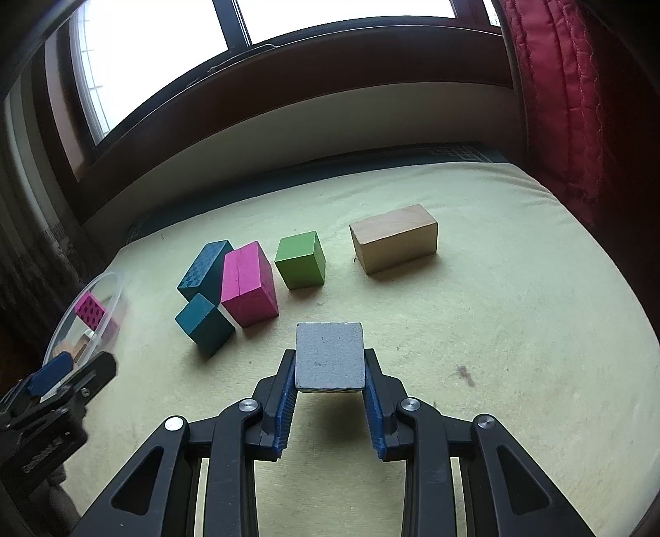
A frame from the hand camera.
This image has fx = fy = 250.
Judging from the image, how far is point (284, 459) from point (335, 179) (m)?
The distance is about 0.305m.
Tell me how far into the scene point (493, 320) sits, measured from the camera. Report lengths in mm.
Depth: 124mm.
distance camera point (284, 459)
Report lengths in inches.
That's 4.0in.
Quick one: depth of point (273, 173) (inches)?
I'd say 15.5in.
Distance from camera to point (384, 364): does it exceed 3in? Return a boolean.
True
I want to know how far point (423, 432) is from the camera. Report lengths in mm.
Estimated at 62mm.
